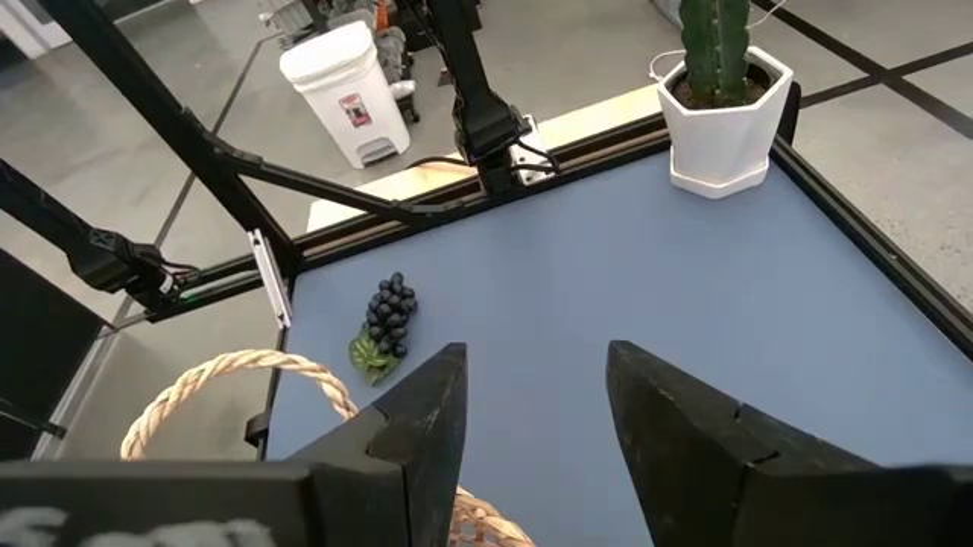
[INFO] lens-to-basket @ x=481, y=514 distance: 29cm
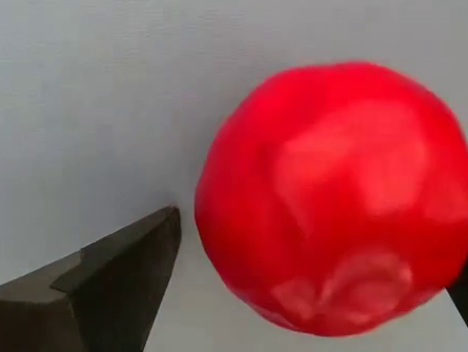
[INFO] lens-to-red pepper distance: 6cm
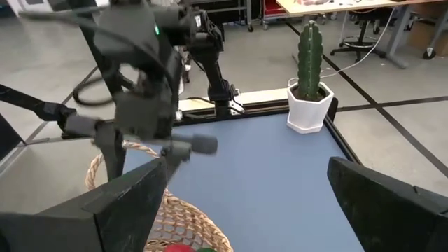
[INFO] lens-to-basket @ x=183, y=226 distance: 48cm
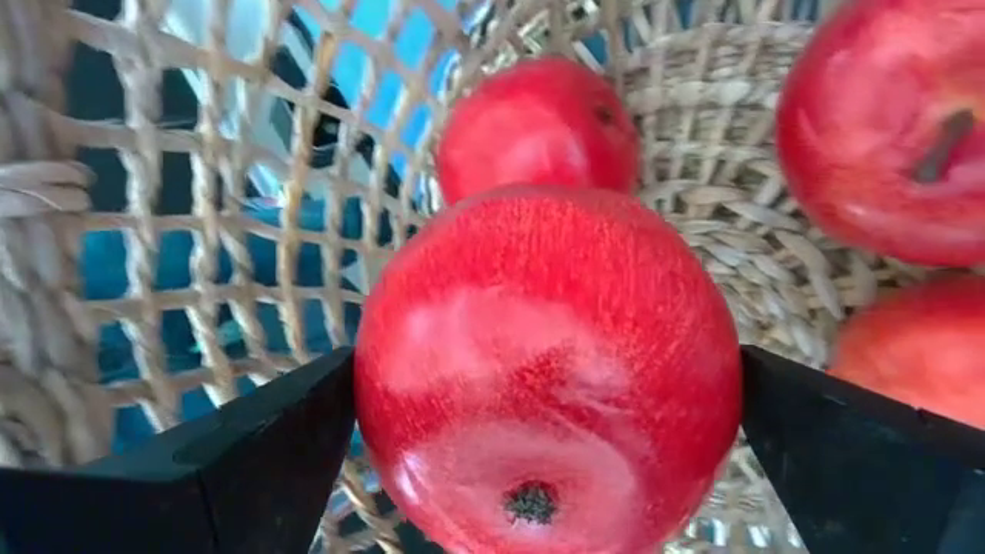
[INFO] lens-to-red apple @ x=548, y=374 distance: 8cm
